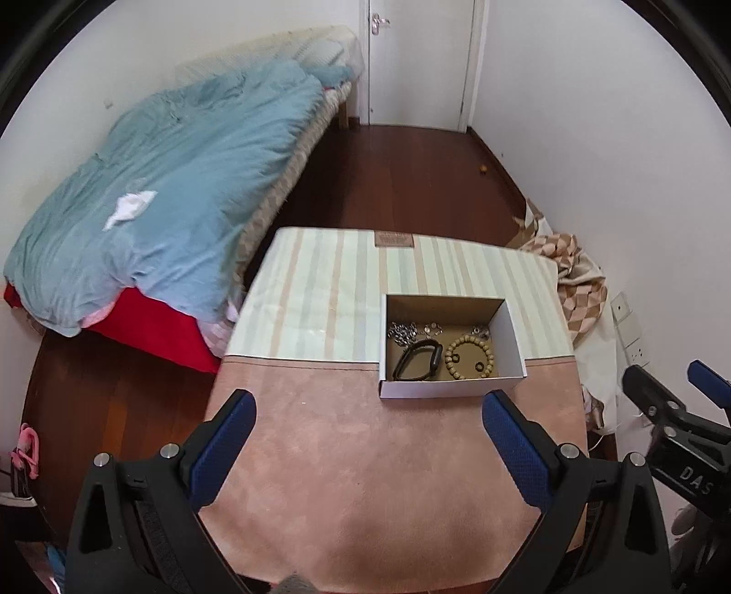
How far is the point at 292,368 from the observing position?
0.382 m

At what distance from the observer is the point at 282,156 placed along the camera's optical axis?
2.089 ft

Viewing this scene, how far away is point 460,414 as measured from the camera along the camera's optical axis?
34.5 cm

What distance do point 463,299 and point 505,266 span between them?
203 millimetres

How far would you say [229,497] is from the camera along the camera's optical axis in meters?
0.272

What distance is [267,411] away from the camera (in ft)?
1.131

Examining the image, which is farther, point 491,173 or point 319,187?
point 491,173

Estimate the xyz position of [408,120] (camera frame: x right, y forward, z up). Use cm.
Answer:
(35.4, 201.7, 163.8)

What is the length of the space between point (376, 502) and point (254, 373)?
242 mm

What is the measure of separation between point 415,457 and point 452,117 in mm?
2557

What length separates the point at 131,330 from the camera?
54.7 cm

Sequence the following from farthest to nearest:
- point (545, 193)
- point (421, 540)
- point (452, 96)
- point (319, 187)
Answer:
point (452, 96)
point (319, 187)
point (545, 193)
point (421, 540)

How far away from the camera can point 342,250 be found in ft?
1.678

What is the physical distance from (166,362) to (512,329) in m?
1.074

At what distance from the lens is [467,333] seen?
41.3 centimetres

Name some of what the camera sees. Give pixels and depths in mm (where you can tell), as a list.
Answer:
- black band (418, 361)
- white cardboard box (448, 389): 322 mm
- desk (366, 457): 315 mm
- wooden bead bracelet (471, 357)

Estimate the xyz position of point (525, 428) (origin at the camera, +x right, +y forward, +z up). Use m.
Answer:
(0.054, 0.079, -0.041)

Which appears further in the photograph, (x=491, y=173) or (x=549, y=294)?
(x=491, y=173)
